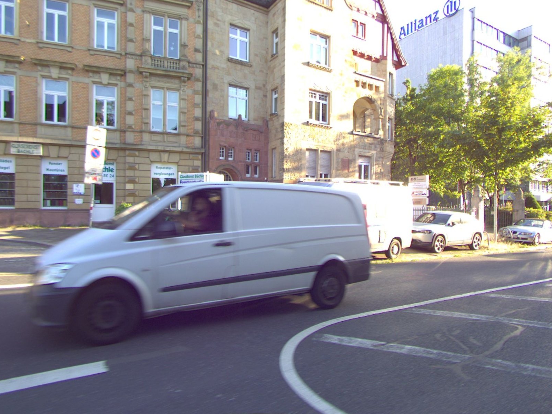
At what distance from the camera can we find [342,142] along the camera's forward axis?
22.6 metres

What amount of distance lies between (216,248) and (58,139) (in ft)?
54.3

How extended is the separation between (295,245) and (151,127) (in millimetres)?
15695

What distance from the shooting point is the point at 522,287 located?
22.2 ft

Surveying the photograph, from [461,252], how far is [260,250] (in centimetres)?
1186

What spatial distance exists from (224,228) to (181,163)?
15.3 metres

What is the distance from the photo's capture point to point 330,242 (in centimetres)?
530

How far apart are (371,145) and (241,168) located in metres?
9.64

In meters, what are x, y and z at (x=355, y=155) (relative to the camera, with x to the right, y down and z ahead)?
(5.32, -3.38, 23.25)

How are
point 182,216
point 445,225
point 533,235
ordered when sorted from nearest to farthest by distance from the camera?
point 182,216 < point 445,225 < point 533,235

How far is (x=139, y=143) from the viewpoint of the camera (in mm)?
17958

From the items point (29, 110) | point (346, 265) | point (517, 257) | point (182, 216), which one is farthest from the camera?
point (29, 110)

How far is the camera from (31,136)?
16.2 meters

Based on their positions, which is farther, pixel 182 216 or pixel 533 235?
pixel 533 235

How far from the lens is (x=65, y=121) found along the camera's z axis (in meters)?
16.8

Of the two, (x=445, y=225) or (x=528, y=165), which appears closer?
(x=445, y=225)

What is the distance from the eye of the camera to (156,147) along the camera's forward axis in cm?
1825

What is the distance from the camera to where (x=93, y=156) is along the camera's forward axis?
11.8 m

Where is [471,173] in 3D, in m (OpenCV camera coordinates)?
(17.96, -3.01, 32.28)

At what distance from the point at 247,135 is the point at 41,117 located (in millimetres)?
10785

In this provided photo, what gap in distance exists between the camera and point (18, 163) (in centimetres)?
1616

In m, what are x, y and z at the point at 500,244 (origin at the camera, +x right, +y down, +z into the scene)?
(10.24, 1.66, 16.03)

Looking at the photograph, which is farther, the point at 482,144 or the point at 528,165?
the point at 528,165
